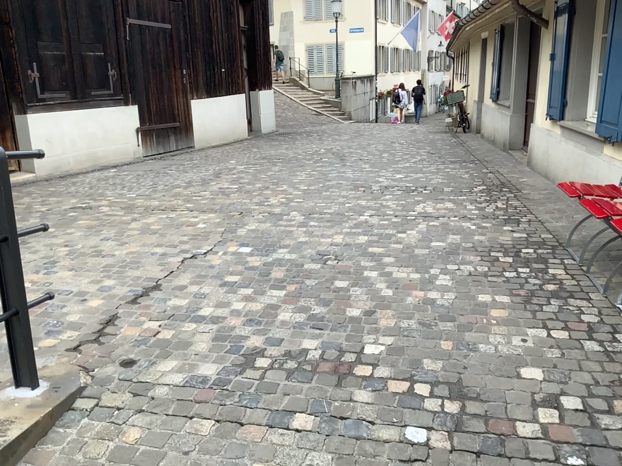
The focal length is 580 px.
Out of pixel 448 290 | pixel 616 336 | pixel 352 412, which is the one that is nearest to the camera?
pixel 352 412

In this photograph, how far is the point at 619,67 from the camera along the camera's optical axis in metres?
4.37

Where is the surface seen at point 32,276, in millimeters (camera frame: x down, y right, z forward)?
(292, -1859, 3876)

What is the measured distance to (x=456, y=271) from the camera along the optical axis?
369cm

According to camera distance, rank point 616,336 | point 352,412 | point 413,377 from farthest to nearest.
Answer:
point 616,336
point 413,377
point 352,412

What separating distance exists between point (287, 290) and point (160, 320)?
78 cm

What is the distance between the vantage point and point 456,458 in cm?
197

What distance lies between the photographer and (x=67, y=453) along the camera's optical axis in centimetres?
206

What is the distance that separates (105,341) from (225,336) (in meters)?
0.59

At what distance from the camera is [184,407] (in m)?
2.30

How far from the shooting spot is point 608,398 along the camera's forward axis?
88.8 inches

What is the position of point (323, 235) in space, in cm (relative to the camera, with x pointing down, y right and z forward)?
(2, 10, 459)

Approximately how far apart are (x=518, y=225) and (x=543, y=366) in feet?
7.84

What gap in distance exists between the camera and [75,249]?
14.4 ft

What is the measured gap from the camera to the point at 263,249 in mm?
4296

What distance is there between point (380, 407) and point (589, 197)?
233 centimetres

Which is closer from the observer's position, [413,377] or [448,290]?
[413,377]

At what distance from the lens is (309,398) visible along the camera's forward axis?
233 centimetres

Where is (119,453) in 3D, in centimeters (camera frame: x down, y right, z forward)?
(78, -68, 205)

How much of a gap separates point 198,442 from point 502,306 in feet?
5.97

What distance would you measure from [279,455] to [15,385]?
3.83ft

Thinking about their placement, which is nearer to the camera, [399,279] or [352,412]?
[352,412]

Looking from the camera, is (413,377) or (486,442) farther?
(413,377)
